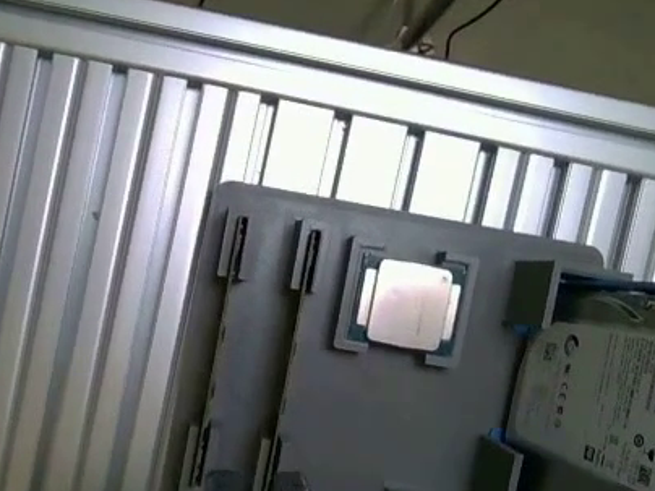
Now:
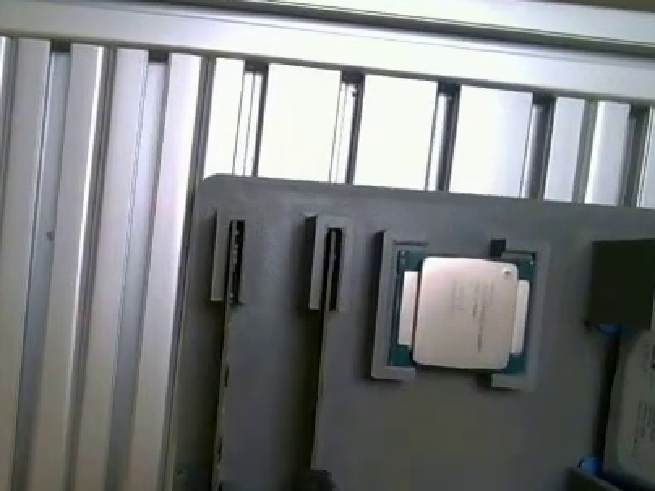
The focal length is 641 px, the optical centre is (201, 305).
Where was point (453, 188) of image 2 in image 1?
[412, 209]
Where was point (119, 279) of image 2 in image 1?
[147, 253]
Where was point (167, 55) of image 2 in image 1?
[201, 85]
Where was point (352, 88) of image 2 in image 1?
[342, 124]
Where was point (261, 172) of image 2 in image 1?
[265, 182]
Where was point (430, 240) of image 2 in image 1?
[388, 247]
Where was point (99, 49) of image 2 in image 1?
[150, 75]
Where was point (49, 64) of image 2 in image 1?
[109, 82]
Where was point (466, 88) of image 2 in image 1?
[429, 133]
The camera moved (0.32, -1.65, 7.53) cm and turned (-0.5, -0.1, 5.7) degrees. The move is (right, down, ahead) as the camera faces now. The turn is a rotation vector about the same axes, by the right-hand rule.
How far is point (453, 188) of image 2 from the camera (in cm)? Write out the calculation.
Same point in image 1: (412, 209)
Lens distortion: small
With the camera's turn undone = (412, 209) rotated by (0.5, 0.1, -5.7) degrees = (403, 183)
Parallax in x = 403 - 453 = -50 px
Pixels from centre = 403 - 201 = 202 px
Depth = (focal length × move right - pixels from centre × move ahead) / parallax = (641 × 0.32 - 202 × 7.53) / (-50) = (205.12 - 1521.06) / (-50) = -1315.94 / (-50) = 26.3 cm
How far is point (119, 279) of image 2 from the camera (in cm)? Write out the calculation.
Same point in image 1: (147, 253)
Lens distortion: small
With the camera's turn undone = (147, 253) rotated by (0.5, 0.1, -5.7) degrees = (143, 253)
Parallax in y = 253 - 279 = -26 px
Pixels from centre = 253 - 305 = -52 px
Depth = (focal length × move down - pixels from centre × move ahead) / parallax = (641 × (-1.65) - (-52) × 7.53) / (-26) = (-1057.65 - (-391.56)) / (-26) = -666.09 / (-26) = 25.6 cm
